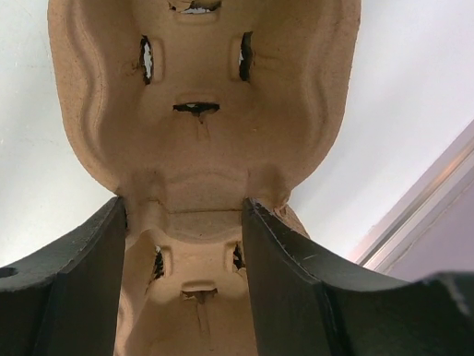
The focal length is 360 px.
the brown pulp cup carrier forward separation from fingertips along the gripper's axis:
2.4 inches
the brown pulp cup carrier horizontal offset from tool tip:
0.3 inches to the right
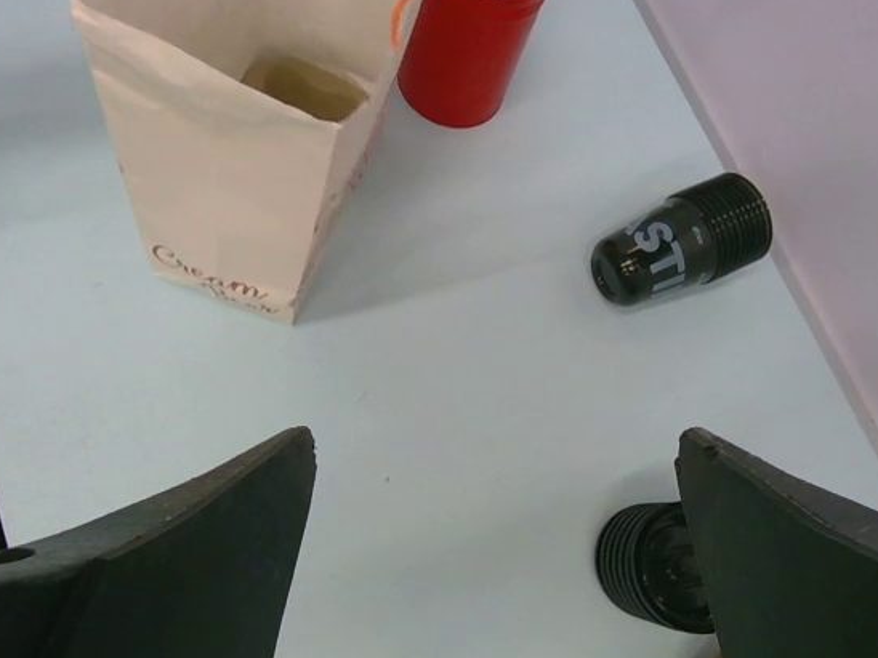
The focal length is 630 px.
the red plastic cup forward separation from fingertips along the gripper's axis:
17.3 inches
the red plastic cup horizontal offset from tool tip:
0.9 inches to the left
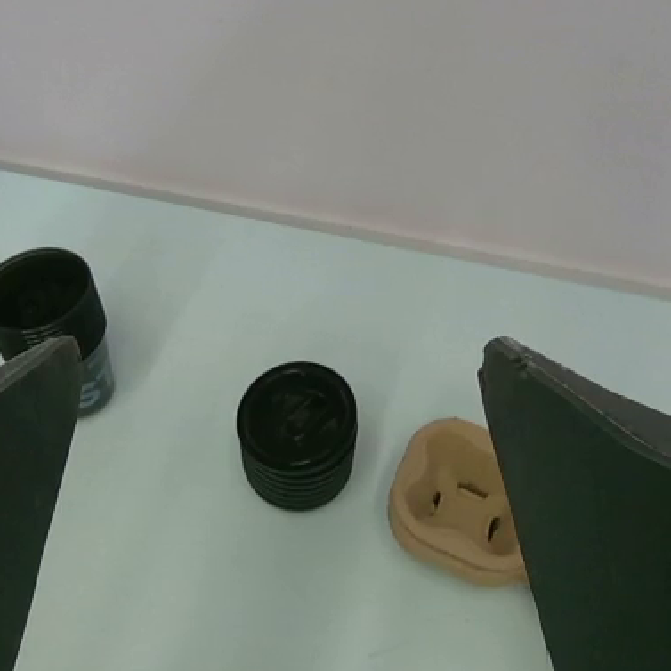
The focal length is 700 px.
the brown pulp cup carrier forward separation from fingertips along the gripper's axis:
4.4 inches
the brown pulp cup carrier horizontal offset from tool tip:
4.9 inches to the right
